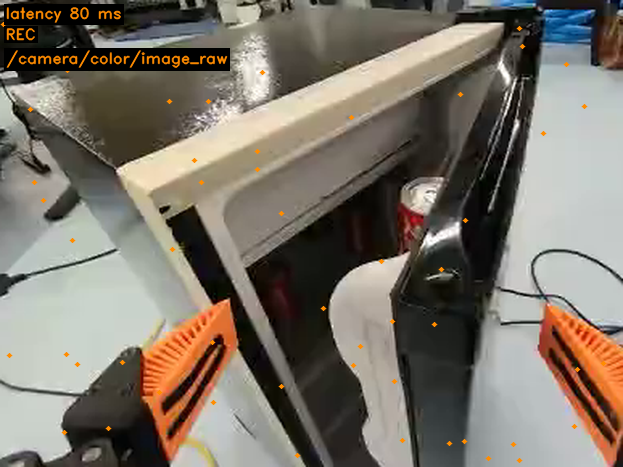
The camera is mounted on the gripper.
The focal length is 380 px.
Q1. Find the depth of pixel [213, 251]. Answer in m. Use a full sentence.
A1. From the look of it, pixel [213, 251] is 0.285 m from the camera.

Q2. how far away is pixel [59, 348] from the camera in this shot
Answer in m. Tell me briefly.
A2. Pixel [59, 348] sits 1.280 m from the camera.

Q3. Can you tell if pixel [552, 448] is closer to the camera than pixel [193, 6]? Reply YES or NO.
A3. YES.

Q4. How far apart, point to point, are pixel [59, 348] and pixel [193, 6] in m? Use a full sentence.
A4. A string stretched from pixel [59, 348] to pixel [193, 6] would measure 5.806 m.

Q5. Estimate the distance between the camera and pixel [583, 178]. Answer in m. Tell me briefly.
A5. Pixel [583, 178] lies at roughly 1.389 m from the camera.

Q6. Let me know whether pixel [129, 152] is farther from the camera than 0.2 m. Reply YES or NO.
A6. YES.

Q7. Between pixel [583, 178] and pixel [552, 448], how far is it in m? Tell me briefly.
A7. The distance separating pixel [552, 448] and pixel [583, 178] is roughly 1.131 m.

